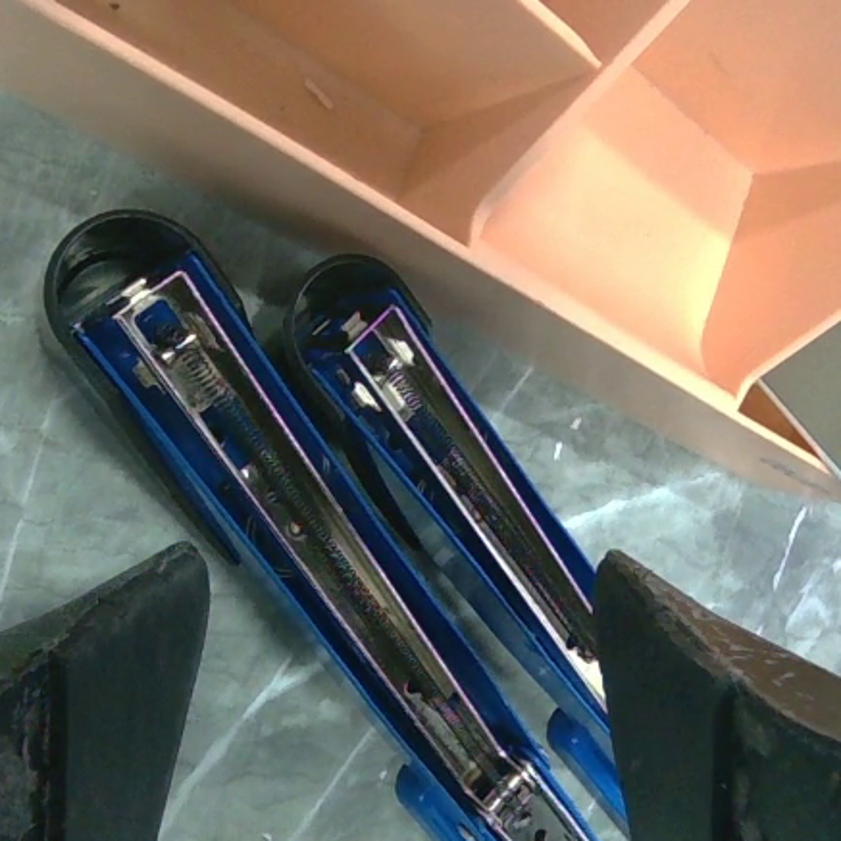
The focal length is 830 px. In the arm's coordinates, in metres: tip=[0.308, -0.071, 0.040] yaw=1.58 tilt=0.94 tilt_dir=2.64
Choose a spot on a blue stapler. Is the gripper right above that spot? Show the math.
Blue stapler: at (147, 316)
Spot straight below the gripper: (363, 552)
Error right in the image ≈ -0.039 m
Error up in the image ≈ 0.042 m
Image right, in the arm's axes = (cos(yaw), sin(yaw)) = (cos(1.58), sin(1.58)) = (-0.009, 1.000)
Image up, in the arm's axes = (-sin(yaw), cos(yaw)) = (-1.000, -0.009)
Move = error right · image right + error up · image up = -0.039 · (-0.009, 1.000) + 0.042 · (-1.000, -0.009) = (-0.042, -0.039) m
Target = tip + move = (0.308, -0.071) + (-0.042, -0.039) = (0.266, -0.110) m
Length of the move = √((-0.042)² + (-0.039)²) = 0.057 m
Lined up (within 0.02 m)? 0.057 ≥ 0.02, so no
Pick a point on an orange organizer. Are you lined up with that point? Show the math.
Orange organizer: at (651, 178)
Spot straight below the gripper: (363, 552)
Error right in the image ≈ 0.068 m
Error up in the image ≈ 0.077 m
Image right, in the arm's axes = (cos(yaw), sin(yaw)) = (cos(1.58), sin(1.58)) = (-0.009, 1.000)
Image up, in the arm's axes = (-sin(yaw), cos(yaw)) = (-1.000, -0.009)
Move = error right · image right + error up · image up = 0.068 · (-0.009, 1.000) + 0.077 · (-1.000, -0.009) = (-0.078, 0.067) m
Target = tip + move = (0.308, -0.071) + (-0.078, 0.067) = (0.230, -0.004) m
Length of the move = √((-0.078)² + 0.067²) = 0.103 m
Lined up (within 0.02 m)? 0.103 ≥ 0.02, so no
